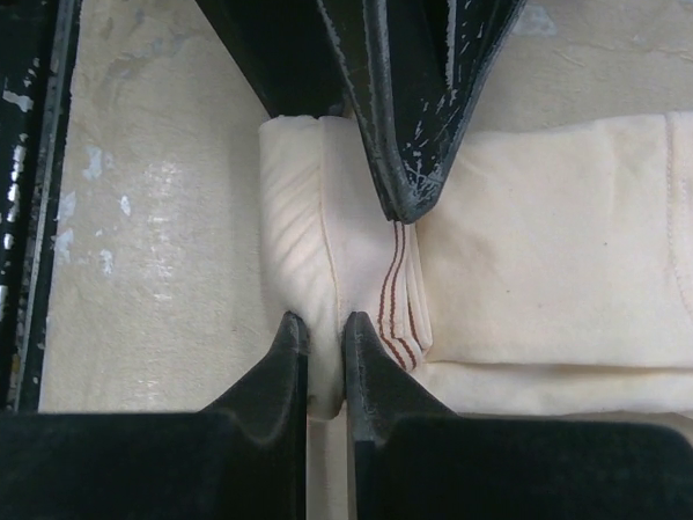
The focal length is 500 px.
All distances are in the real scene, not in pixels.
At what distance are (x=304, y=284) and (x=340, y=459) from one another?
0.207 ft

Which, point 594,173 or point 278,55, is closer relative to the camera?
point 278,55

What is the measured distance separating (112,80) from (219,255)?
3.16 inches

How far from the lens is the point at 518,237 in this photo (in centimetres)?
16.8

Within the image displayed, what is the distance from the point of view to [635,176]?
0.174 meters

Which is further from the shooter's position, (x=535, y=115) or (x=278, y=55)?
(x=535, y=115)

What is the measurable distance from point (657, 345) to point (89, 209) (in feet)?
0.638

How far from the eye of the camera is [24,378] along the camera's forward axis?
16.1cm

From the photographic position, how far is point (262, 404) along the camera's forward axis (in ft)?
0.262

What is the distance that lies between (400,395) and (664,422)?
135mm

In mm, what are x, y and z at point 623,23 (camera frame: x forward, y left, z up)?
(206, -112, 95)

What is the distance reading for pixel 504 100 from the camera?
0.195 meters

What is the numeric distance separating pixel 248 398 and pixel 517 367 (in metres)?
0.107

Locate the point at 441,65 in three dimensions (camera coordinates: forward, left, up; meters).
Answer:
(0.118, -0.022, 0.045)

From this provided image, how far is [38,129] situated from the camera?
180 mm

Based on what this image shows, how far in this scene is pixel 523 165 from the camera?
176mm

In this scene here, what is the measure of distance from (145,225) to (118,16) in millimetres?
86

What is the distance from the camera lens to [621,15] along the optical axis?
20.7 cm

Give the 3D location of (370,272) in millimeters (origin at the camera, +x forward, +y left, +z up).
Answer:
(150, -7, -4)

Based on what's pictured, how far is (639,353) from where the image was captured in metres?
0.157

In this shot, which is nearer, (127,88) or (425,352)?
(425,352)
